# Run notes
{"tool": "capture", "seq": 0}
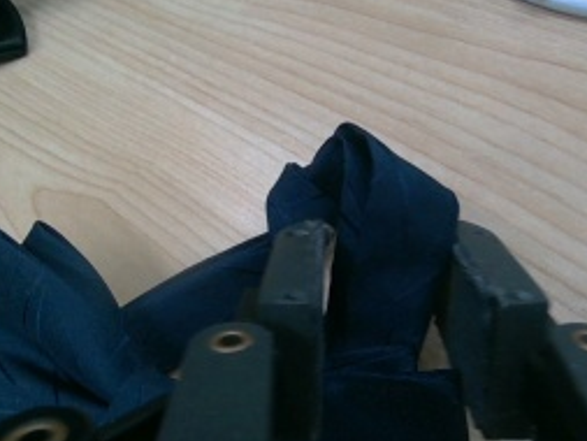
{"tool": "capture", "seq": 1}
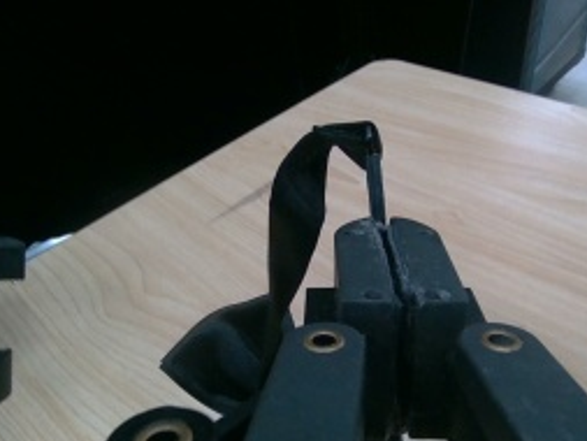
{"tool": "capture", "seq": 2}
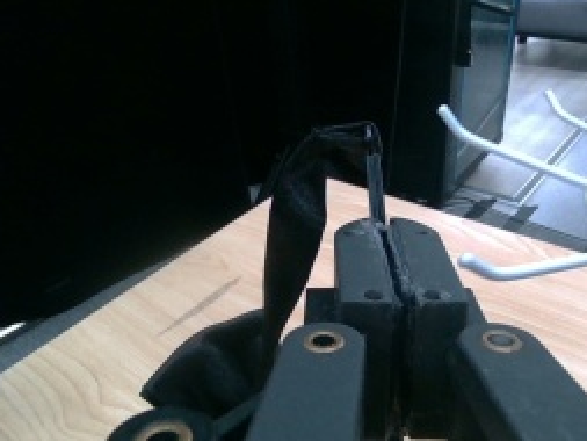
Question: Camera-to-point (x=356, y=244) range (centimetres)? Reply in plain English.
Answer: The camera is separated from point (x=356, y=244) by 10.0 centimetres.

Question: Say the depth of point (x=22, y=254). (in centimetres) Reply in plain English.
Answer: From the viewpoint of this photo, point (x=22, y=254) is 109.2 centimetres away.

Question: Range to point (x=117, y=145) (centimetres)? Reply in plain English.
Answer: Seen from the camera, point (x=117, y=145) lies at a depth of 117.1 centimetres.

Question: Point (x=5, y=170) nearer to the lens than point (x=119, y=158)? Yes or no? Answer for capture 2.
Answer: Yes

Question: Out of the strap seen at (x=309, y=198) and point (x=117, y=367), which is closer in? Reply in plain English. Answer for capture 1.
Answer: Of point (x=117, y=367) and the strap seen at (x=309, y=198), the one nearer the lens is the strap seen at (x=309, y=198).

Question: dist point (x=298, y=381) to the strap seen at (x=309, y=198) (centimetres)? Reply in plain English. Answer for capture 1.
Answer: The direct distance between point (x=298, y=381) and the strap seen at (x=309, y=198) works out to 7.3 centimetres.

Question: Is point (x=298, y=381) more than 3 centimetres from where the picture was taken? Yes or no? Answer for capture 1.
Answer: Yes

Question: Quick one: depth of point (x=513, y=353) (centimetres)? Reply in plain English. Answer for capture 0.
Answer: Looking through the camera, point (x=513, y=353) is about 6.9 centimetres away.

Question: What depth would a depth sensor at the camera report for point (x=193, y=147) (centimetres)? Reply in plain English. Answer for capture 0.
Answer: The depth of point (x=193, y=147) is 16.0 centimetres.

